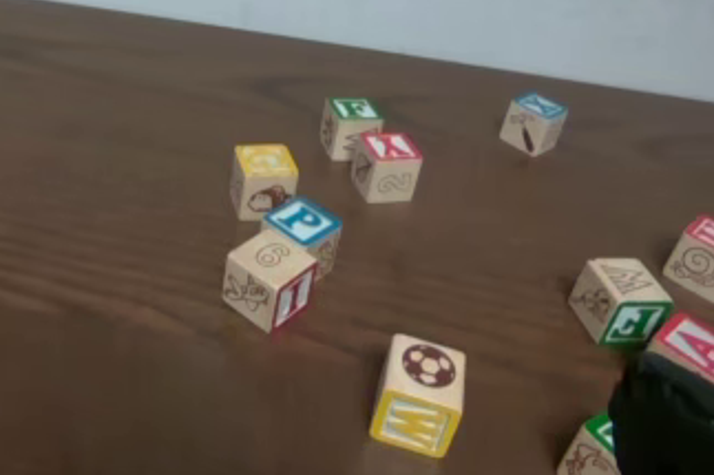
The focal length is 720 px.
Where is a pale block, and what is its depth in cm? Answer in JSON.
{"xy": [418, 409], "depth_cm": 27.0}
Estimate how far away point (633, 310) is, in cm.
33.1
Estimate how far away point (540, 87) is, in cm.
59.5
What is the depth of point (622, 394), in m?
0.09
